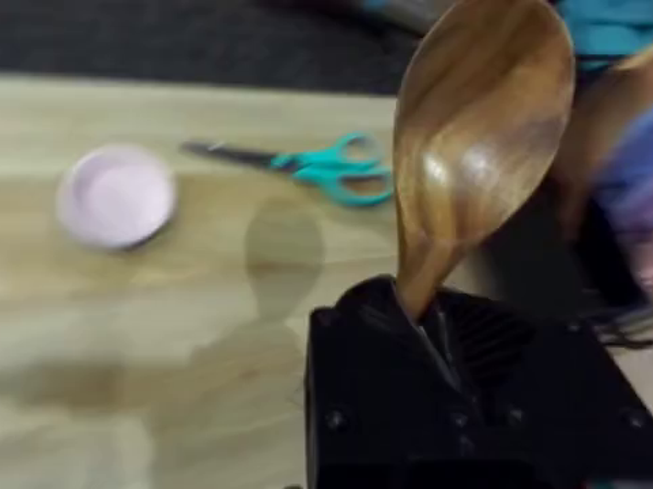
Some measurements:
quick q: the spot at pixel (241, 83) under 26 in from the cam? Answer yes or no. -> no
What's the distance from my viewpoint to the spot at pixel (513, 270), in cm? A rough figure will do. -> about 45 cm
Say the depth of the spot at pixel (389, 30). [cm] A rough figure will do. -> about 190 cm
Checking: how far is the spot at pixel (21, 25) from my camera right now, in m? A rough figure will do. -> about 1.30 m
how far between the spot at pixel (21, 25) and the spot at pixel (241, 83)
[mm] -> about 615 mm
